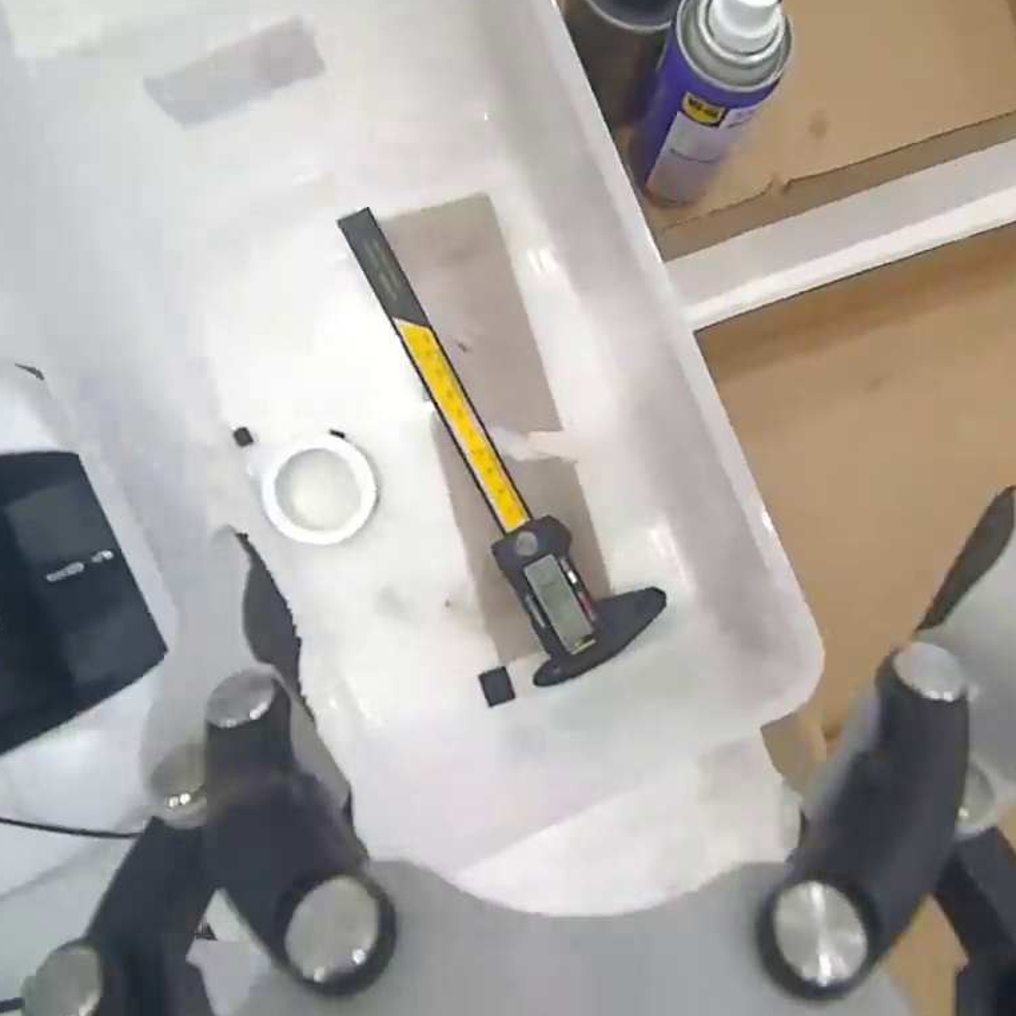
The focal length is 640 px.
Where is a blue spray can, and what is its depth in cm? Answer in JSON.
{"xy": [730, 40], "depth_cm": 20.9}
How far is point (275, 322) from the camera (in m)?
0.288
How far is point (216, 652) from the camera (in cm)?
9.0
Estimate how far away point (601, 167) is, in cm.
21.0
